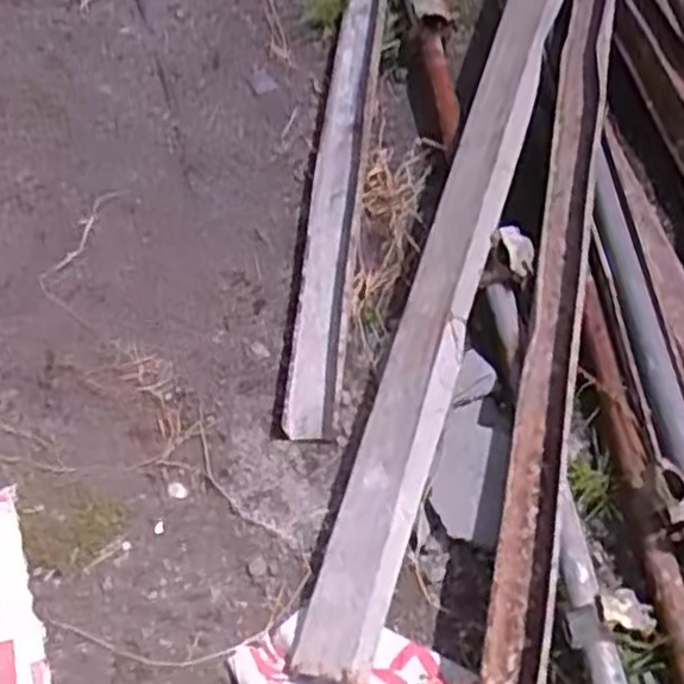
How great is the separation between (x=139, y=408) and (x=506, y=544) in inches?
23.80

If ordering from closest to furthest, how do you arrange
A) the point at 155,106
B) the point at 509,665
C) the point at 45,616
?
1. the point at 509,665
2. the point at 45,616
3. the point at 155,106

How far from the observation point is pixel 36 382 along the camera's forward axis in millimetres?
1464

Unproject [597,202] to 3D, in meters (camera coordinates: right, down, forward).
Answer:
(0.421, -0.227, 1.495)

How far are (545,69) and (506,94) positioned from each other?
10.9 cm

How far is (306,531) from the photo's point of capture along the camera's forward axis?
1308mm

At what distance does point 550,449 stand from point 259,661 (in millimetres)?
511

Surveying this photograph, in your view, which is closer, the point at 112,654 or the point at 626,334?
the point at 112,654

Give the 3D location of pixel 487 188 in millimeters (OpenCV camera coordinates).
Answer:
(236, -247, 1486)

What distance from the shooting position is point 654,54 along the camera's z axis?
1690 mm

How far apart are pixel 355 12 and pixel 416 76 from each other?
0.609ft

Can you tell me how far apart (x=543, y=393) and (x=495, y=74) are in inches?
22.13

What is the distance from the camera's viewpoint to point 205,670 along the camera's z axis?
121.1 centimetres

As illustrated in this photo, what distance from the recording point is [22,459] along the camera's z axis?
54.67 inches

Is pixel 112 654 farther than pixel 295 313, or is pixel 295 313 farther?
pixel 295 313

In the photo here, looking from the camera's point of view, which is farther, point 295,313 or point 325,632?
point 295,313

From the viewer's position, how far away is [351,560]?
4.037 ft

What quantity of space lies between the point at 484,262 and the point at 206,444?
1.705ft

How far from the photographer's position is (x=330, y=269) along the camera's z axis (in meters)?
1.56

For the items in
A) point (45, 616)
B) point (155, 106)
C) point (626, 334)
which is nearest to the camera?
point (45, 616)

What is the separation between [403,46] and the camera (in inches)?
71.86

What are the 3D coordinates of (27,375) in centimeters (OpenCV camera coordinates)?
(-50.4, 5.5, 146.5)

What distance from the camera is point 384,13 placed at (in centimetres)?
182.5
